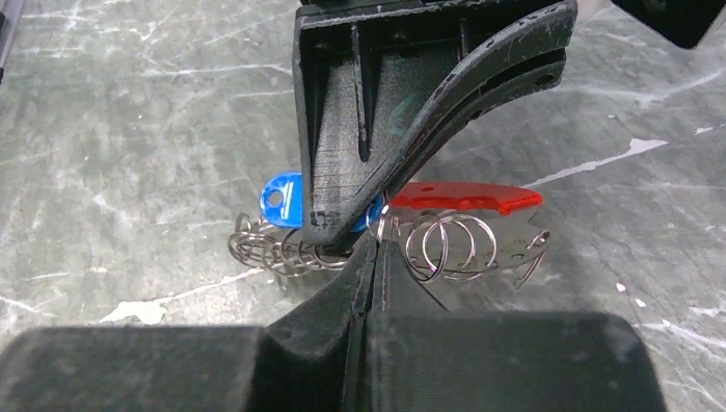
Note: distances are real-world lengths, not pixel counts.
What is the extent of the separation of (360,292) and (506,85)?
0.114 meters

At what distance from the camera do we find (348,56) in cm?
17.3

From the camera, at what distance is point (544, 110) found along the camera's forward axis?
273mm

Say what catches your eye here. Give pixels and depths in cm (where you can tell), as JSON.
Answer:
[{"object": "red tag", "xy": [464, 198]}, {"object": "keyring", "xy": [448, 245]}, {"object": "blue-headed key", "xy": [280, 201], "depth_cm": 17.8}]

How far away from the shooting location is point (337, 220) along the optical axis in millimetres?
162

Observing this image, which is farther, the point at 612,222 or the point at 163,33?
the point at 163,33

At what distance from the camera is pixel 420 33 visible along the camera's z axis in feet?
0.529

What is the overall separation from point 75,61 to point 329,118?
0.318 metres

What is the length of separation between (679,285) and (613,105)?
11.8cm

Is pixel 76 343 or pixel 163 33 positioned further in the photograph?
pixel 163 33

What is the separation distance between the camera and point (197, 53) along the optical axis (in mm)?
361

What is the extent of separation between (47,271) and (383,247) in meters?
0.235

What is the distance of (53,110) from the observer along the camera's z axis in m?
0.352

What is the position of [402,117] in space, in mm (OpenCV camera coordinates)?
(15, -32, 163)

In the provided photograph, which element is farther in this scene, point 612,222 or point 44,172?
point 44,172

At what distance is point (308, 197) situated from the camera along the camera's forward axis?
0.166 metres

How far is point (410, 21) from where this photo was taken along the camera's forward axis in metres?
0.157

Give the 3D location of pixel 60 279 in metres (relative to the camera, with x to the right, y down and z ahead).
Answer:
(-0.172, 0.042, 0.270)
